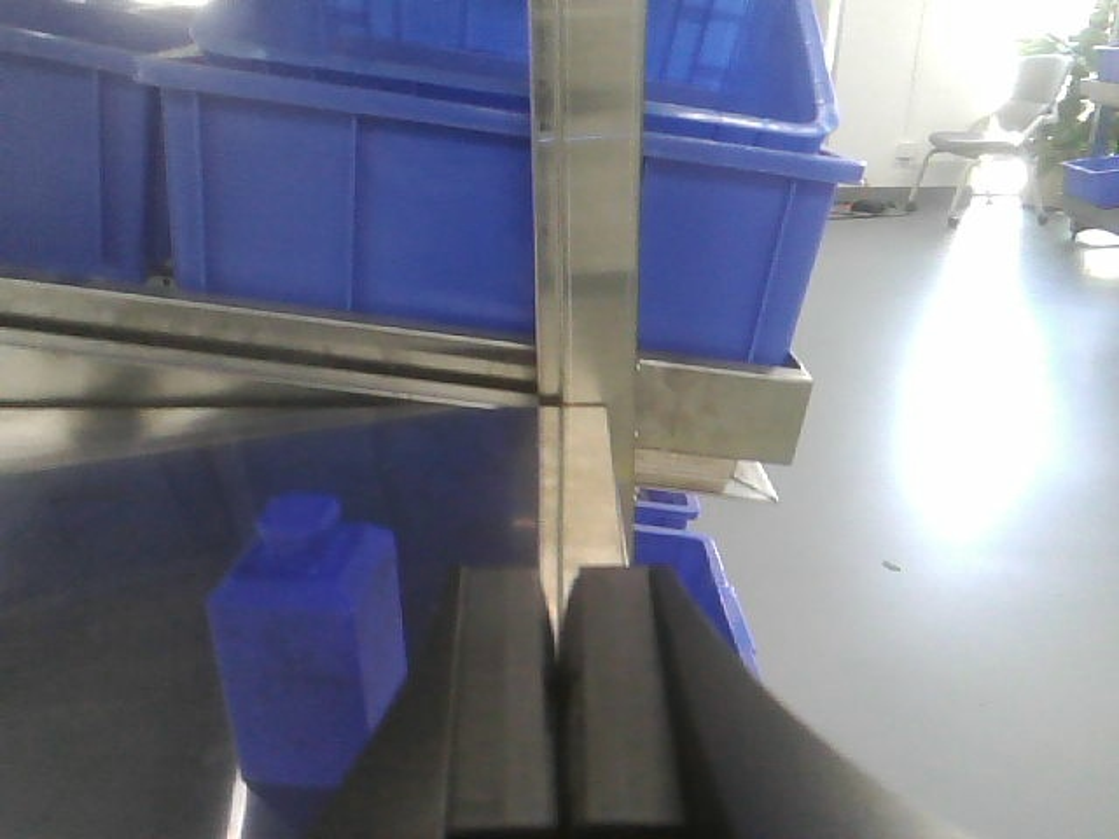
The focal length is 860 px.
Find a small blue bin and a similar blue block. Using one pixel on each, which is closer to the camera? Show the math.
Small blue bin: at (689, 551), depth ~ 113.8 cm
Similar blue block: at (305, 612), depth ~ 25.7 cm
Compare the depths: 25.7 < 113.8
Closer: similar blue block
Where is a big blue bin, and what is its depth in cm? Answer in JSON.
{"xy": [736, 70], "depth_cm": 84.0}
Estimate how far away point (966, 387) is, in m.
2.57
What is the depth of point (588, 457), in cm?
48.8
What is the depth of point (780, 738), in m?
0.08
